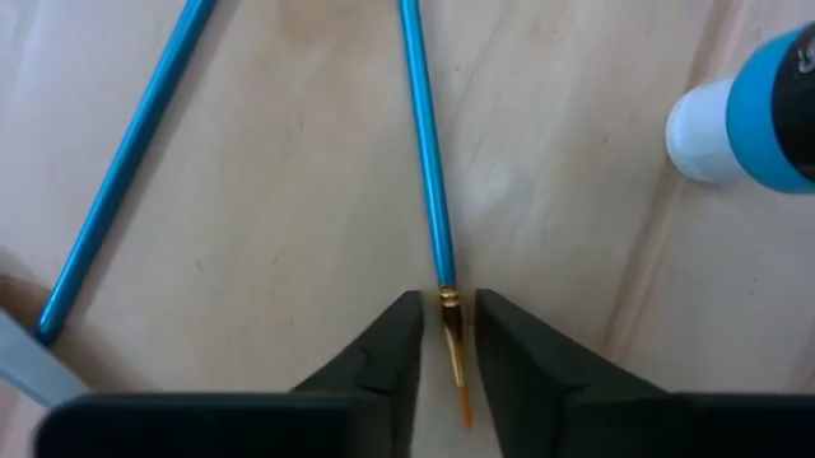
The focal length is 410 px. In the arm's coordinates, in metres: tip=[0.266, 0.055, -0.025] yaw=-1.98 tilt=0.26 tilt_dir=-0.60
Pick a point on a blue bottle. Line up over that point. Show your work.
Blue bottle: at (765, 110)
Where the gripper would land: (449, 305)
Gap right in the picture ≈ 0.049 m
Gap up in the picture ≈ 0.043 m
Picture right, in the arm's axes = (cos(yaw), sin(yaw)) = (cos(-1.98), sin(-1.98)) = (-0.398, -0.917)
Picture up, in the arm's axes = (-sin(yaw), cos(yaw)) = (0.917, -0.398)
Move = gap right · picture right + gap up · picture up = 0.049 · (-0.398, -0.917) + 0.043 · (0.917, -0.398) = (0.020, -0.062) m
Target = tip + move = (0.266, 0.055) + (0.020, -0.062) = (0.286, -0.007) m
Length of the move = √(0.020² + (-0.062)²) = 0.065 m
Already lined up (within 0.02 m)? 0.065 ≥ 0.02, so no
